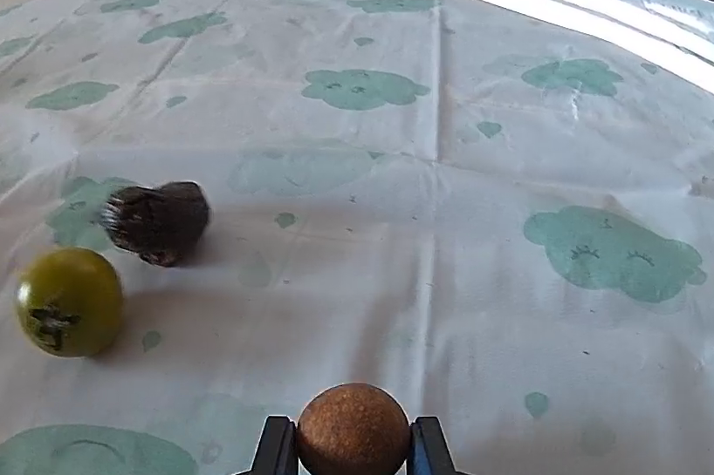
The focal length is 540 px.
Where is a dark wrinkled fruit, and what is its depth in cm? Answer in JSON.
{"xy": [161, 226], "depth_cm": 16.8}
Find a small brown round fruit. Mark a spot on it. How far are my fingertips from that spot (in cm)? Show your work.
Where the fingertips would meet: at (353, 445), depth ≈ 12.9 cm
Small brown round fruit: at (350, 434), depth ≈ 10.3 cm
Forward = object depth − fingertip depth = 10.3 − 12.9 = -2.6 cm
Right of the fingertips ≈ -0.1 cm
Down from the fingertips ≈ -1.0 cm
Distance = √(forward² + right² + down²) = √((-2.6)² + (-0.1)² + (-1.0)²) = 2.8 cm
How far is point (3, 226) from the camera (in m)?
0.212
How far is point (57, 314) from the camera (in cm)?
14.4
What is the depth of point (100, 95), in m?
0.286
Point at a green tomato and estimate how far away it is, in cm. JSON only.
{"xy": [69, 300], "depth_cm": 14.6}
